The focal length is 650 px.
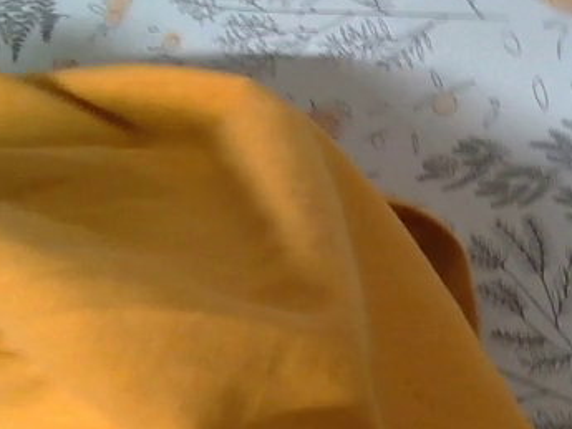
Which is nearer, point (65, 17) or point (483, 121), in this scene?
point (483, 121)

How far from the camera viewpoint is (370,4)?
0.888 feet

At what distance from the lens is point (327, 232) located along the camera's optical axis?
138 millimetres

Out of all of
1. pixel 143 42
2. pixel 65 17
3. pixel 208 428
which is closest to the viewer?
pixel 208 428

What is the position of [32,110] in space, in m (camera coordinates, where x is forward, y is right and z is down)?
(0.228, -0.082, -0.034)

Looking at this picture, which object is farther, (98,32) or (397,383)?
(98,32)

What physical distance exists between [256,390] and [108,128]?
14.4 cm

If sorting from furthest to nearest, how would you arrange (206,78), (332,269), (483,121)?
(483,121) → (206,78) → (332,269)

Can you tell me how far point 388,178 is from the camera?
9.39 inches

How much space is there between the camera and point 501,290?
0.678 ft

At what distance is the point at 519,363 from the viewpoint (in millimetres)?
196

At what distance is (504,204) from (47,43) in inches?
9.38

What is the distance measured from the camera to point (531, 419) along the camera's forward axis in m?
0.188

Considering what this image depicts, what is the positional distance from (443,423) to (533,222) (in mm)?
104

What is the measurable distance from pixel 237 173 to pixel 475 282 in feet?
0.304

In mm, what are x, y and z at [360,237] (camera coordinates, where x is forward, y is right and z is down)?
(151, 18, 5)

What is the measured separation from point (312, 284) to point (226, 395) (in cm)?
3.2

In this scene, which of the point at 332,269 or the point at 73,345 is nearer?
the point at 73,345

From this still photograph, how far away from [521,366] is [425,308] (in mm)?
71

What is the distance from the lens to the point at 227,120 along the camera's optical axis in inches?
7.40

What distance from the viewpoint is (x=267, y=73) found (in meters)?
0.279

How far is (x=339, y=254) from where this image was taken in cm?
13.4

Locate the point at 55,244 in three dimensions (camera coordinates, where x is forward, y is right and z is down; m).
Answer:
(0.122, -0.041, 0.006)
